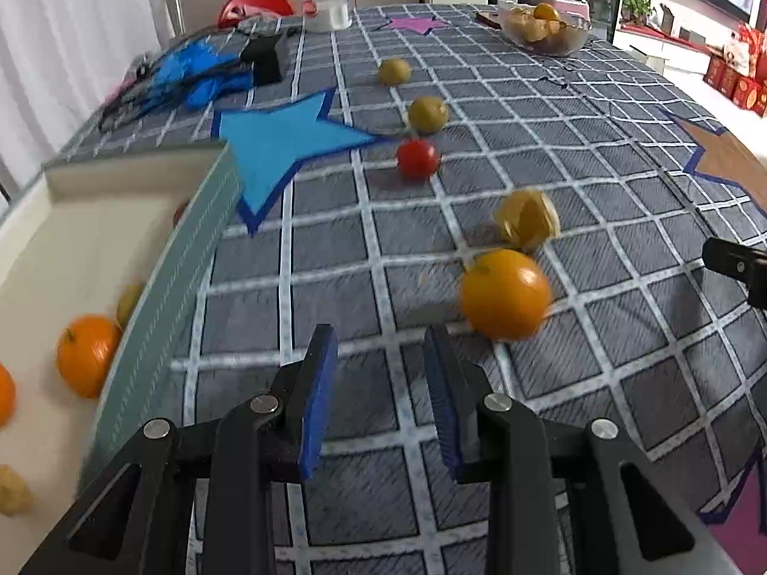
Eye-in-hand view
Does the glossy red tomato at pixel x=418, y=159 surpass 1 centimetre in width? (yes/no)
yes
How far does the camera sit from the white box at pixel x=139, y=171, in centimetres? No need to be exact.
20 centimetres
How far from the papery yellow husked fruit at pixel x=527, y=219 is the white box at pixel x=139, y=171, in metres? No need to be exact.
0.24 metres
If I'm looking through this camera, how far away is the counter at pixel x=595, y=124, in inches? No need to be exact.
10 inches
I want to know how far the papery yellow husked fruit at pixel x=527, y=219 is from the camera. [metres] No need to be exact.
0.15 metres
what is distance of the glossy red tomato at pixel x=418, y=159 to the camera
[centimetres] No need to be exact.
20 centimetres
